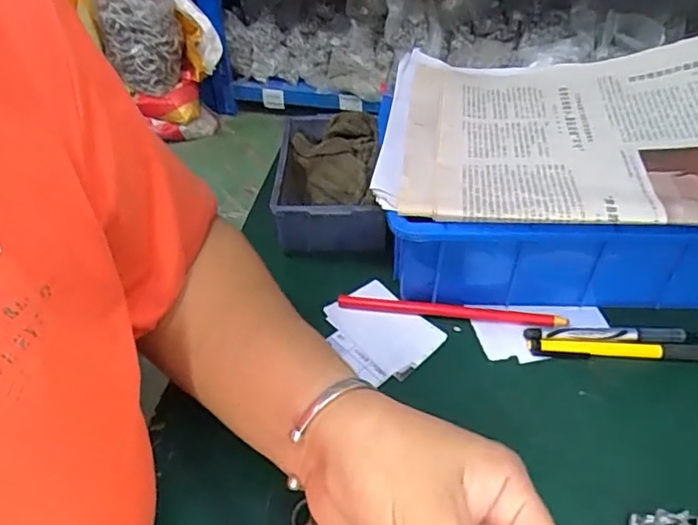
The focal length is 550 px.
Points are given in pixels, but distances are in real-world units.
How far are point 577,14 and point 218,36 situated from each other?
4.865 feet

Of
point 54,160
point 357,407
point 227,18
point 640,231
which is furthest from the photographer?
point 227,18

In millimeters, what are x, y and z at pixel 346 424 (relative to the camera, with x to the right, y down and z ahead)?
(-1, 64, 219)

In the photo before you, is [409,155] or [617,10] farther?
[617,10]

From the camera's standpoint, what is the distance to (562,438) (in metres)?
0.351

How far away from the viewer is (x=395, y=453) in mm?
206

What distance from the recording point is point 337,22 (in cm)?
272.2

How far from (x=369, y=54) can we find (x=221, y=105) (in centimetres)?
71.0

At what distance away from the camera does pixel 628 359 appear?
1.274 ft

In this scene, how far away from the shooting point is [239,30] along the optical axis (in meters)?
2.587

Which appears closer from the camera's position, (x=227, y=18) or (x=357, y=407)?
(x=357, y=407)

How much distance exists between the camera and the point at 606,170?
0.377m

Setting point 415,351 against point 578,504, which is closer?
point 578,504

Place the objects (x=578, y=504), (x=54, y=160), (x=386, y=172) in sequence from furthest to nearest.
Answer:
(x=386, y=172)
(x=578, y=504)
(x=54, y=160)

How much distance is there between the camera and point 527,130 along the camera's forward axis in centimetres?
42.6

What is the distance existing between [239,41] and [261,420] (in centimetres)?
264.1

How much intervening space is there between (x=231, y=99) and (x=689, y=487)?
2.417 meters

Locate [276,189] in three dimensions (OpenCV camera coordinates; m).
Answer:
(-0.061, -0.062, 0.463)

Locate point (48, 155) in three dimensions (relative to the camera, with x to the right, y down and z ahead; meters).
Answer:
(-0.106, -0.038, 0.192)

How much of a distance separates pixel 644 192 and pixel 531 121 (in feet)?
0.371

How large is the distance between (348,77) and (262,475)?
2322 millimetres

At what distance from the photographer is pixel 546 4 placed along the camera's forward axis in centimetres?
217.6

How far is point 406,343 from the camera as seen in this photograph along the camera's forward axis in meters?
0.404
